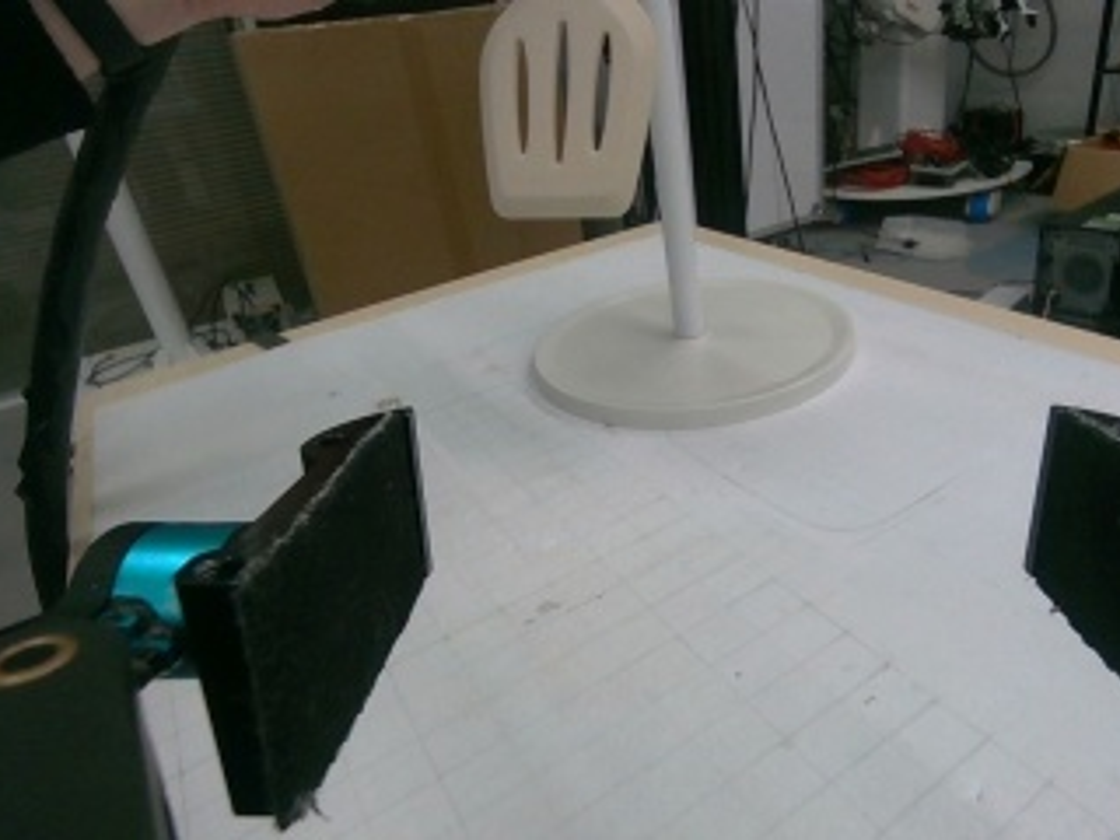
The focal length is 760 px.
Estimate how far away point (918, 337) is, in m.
0.486
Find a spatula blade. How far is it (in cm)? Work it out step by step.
Position in the image: (565, 106)
Endpoints: (481, 110), (649, 110)
Span in the image = 649 − 481 = 168 px
Physical span ≈ 6.9 cm
Depth = focal length × physical span / span in the image = 760 × 6.9 / 168 = 31.2 cm
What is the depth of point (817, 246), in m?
2.702
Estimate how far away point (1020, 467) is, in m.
0.352
